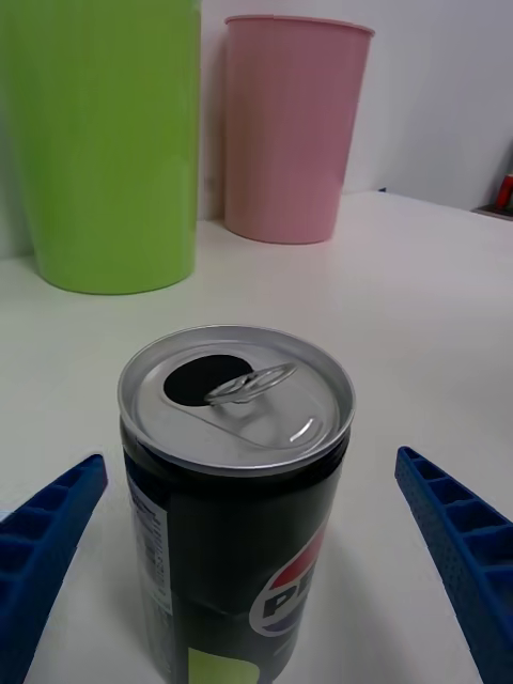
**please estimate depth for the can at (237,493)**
77 mm.

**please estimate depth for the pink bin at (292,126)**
446 mm.

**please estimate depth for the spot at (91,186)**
311 mm.

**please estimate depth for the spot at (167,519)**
85 mm.

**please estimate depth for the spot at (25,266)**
400 mm.

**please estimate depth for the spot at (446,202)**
1056 mm.

